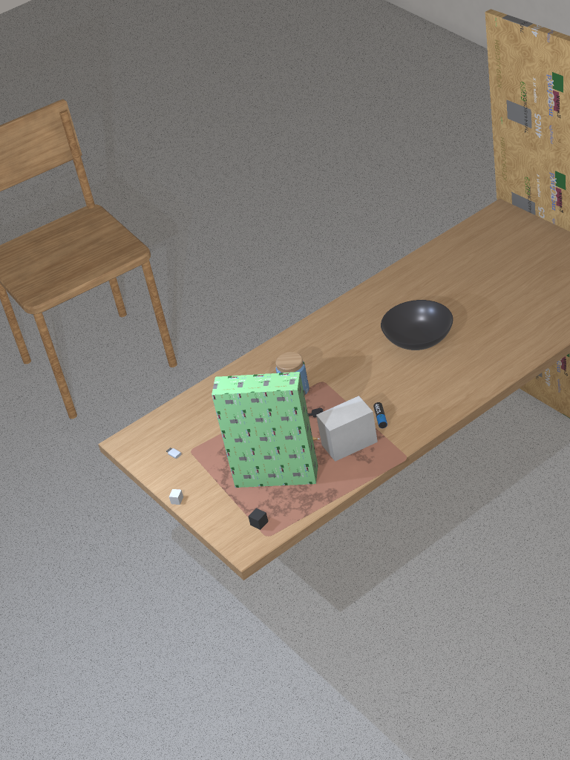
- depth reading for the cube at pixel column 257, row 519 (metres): 2.84
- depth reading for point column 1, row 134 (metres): 4.12
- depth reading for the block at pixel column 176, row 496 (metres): 2.93
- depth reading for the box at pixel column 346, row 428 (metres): 2.94
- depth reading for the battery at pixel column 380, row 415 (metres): 3.04
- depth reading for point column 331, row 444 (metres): 2.94
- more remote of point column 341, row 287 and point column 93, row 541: point column 341, row 287
